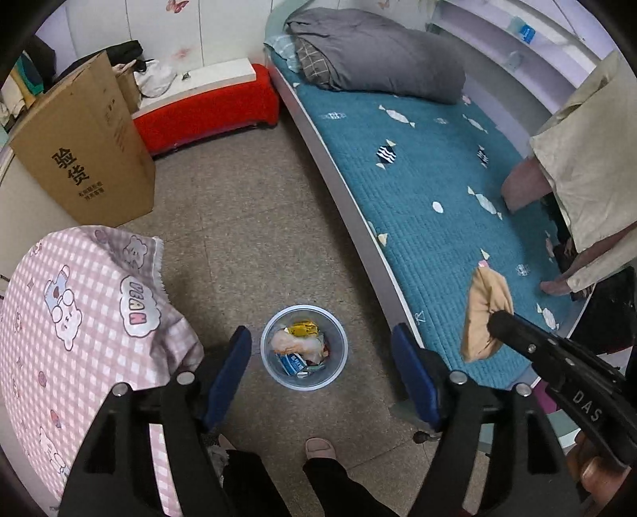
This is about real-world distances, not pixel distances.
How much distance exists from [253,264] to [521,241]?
1083mm

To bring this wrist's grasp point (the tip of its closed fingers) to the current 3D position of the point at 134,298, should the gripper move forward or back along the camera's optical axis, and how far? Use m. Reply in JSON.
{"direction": "forward", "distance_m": 0.100}

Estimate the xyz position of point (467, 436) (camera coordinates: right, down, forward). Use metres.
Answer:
(0.041, 0.048, 0.047)

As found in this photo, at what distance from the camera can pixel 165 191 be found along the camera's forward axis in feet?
3.473

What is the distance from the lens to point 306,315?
0.769 metres

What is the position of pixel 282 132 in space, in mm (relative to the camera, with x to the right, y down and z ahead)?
(-226, -790, 1285)

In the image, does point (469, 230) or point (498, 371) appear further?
point (469, 230)

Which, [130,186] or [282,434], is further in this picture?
[130,186]

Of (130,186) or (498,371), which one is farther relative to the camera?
(130,186)

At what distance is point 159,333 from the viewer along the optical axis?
0.238 m

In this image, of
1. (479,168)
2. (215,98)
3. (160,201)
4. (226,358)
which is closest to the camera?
(226,358)

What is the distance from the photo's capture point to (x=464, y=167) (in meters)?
0.787

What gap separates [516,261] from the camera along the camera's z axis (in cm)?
65.4

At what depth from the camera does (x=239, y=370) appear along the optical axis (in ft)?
0.318

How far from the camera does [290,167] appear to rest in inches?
46.93

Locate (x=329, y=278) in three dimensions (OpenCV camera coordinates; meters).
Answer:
(0.037, 0.052, 1.003)

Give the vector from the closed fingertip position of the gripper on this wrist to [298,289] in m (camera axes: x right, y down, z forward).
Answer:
(-0.087, 0.057, 0.842)

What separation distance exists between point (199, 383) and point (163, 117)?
4.429 feet

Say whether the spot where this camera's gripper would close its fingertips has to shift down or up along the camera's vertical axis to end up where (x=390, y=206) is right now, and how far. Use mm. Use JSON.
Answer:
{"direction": "up", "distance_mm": 200}

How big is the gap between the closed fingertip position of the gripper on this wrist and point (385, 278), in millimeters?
531

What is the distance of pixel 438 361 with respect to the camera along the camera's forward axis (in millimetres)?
85

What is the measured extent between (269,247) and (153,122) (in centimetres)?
91.8

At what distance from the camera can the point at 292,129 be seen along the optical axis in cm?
130.4

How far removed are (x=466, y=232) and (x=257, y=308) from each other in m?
0.790

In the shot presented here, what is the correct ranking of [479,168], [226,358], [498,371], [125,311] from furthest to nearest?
[479,168]
[498,371]
[125,311]
[226,358]

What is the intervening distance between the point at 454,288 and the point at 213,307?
2.784 feet

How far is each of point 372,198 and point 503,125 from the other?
1.226m
